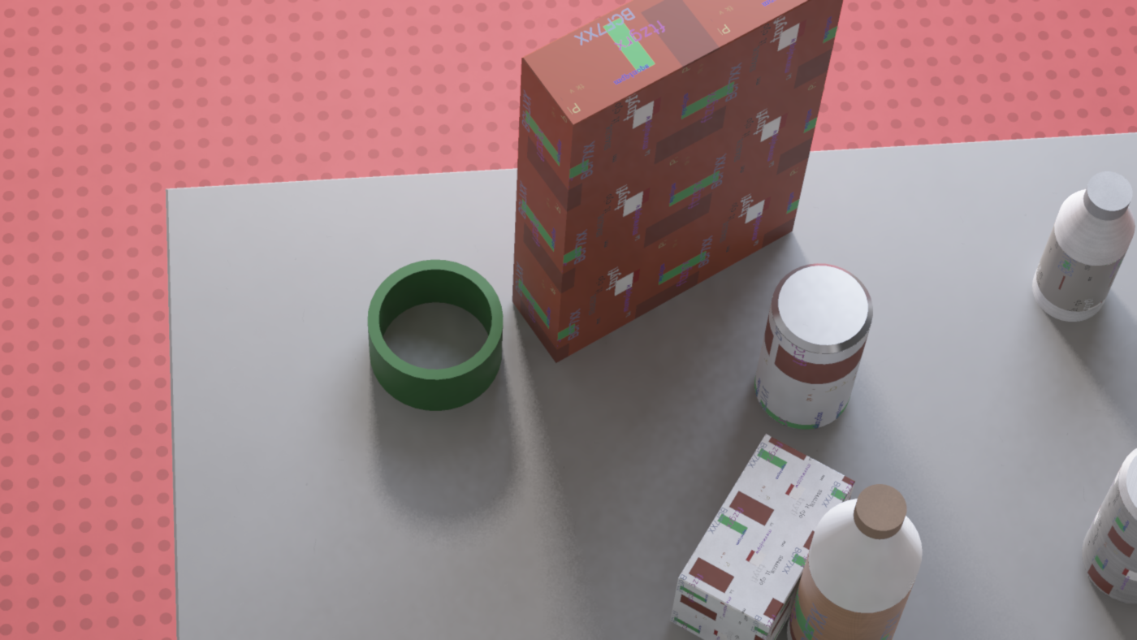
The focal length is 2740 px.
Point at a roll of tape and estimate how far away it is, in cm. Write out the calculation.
Pixel: (435, 289)
Opposite edges: (435, 260), (435, 410)
Size in the image = 410 - 260 = 150 px
Physical size: about 10.2 cm
Distance = focal length * physical size / size in the image = 2740 * 10.2 / 150 = 186.3 cm
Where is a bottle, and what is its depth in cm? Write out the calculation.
Pixel: (1085, 248)
Opposite edges: (1051, 230), (1121, 261)
Size in the image = sqrt((1121 - 1051)^2 + (261 - 230)^2) = 77 px
Physical size: about 5.1 cm
Distance = focal length * physical size / size in the image = 2740 * 5.1 / 77 = 181.5 cm
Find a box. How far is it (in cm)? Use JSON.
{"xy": [659, 154], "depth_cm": 170.6}
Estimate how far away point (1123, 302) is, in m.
1.918
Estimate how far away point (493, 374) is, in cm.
186.1
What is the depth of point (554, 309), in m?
1.820
